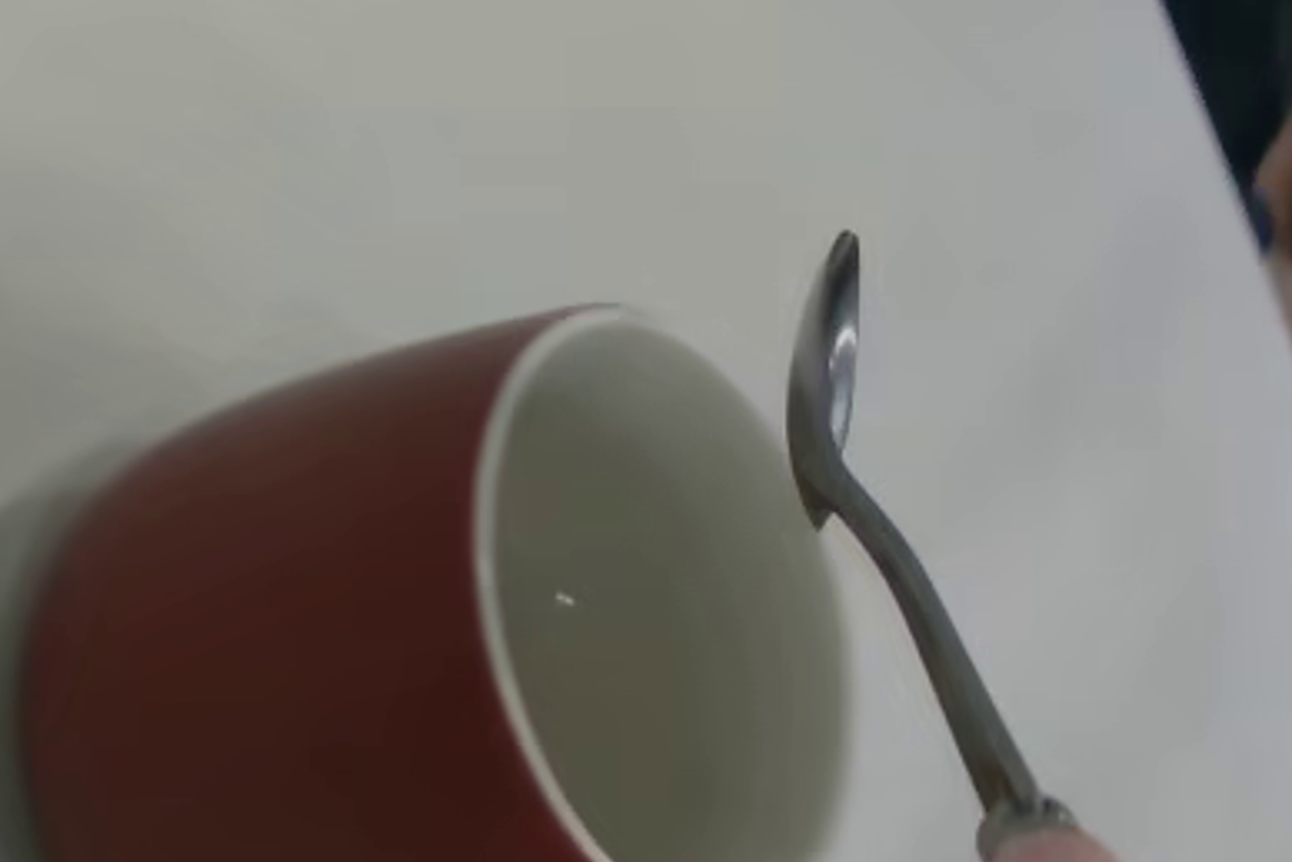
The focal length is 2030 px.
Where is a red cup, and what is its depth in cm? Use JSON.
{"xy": [437, 683], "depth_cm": 22.6}
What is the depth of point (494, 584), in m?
0.224
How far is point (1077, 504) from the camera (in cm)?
57.9
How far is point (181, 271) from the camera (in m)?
0.333
